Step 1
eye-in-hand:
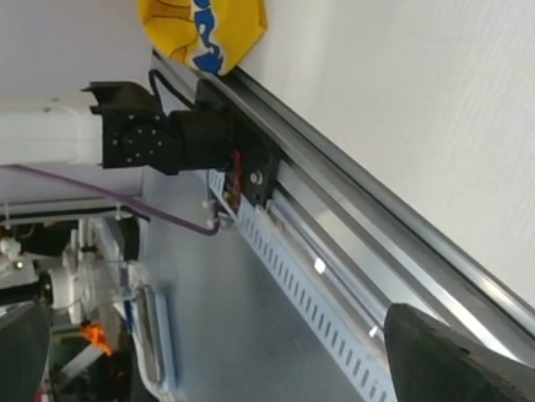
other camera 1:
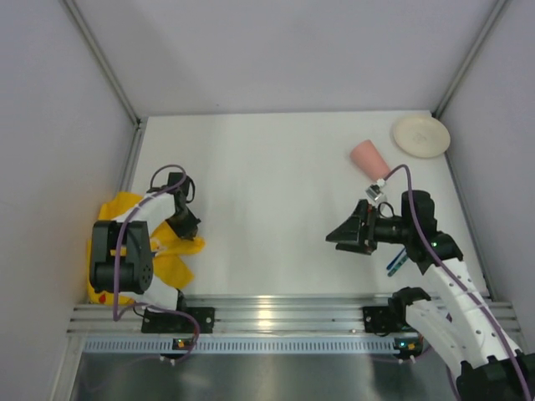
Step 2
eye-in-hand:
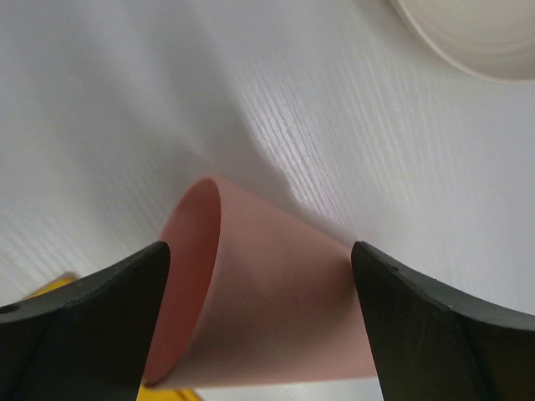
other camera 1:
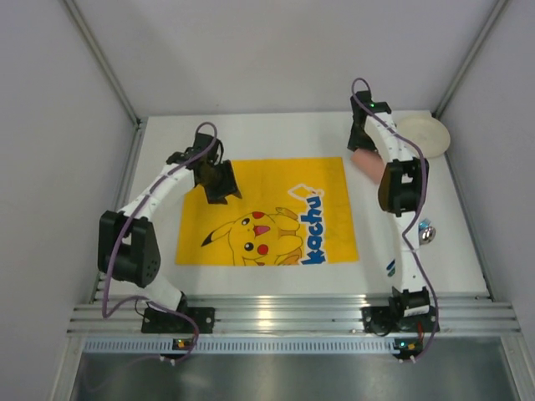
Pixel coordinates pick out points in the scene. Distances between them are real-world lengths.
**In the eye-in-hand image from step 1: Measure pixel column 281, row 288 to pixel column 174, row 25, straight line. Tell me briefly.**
approx 35.5 centimeters

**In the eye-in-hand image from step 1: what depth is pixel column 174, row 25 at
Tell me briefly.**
Maybe 69.3 centimeters.

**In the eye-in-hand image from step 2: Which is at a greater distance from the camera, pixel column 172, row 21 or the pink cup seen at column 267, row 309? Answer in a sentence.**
I think pixel column 172, row 21.

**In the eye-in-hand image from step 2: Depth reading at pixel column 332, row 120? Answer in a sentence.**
That's 17.5 centimeters.

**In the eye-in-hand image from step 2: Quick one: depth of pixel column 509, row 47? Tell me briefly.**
Close to 18.6 centimeters.

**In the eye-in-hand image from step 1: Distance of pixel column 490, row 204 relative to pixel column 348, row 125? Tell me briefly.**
roughly 14.1 centimeters

